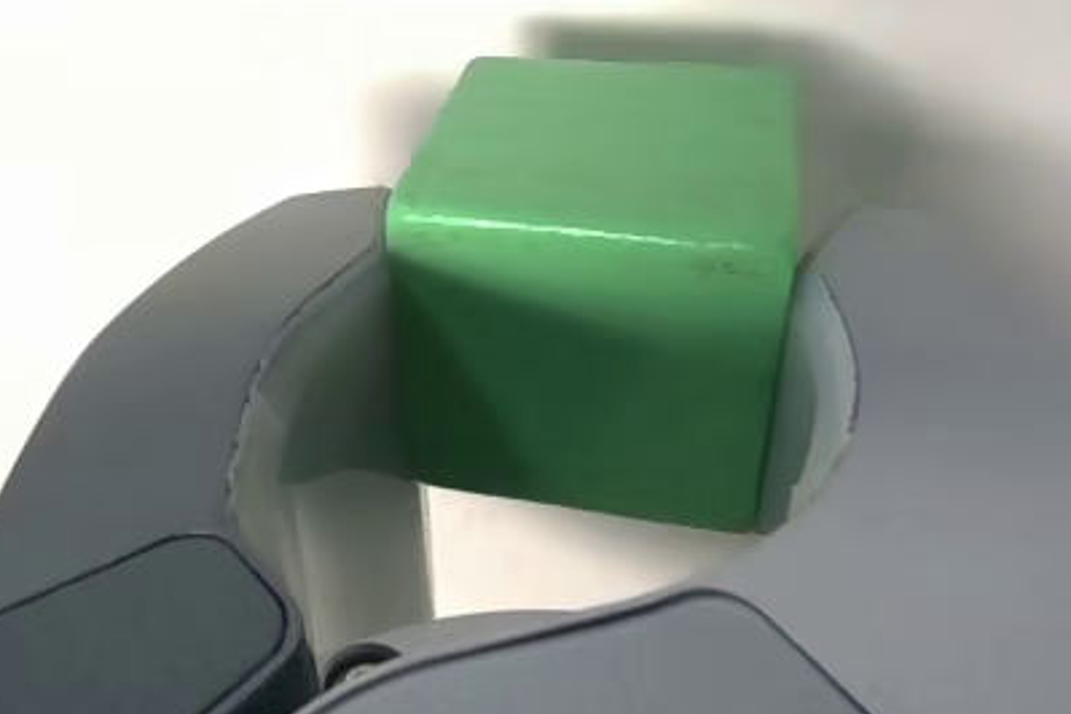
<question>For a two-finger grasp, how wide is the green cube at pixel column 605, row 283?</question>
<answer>approx. 4 centimetres</answer>
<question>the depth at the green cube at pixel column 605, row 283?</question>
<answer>approx. 10 centimetres</answer>
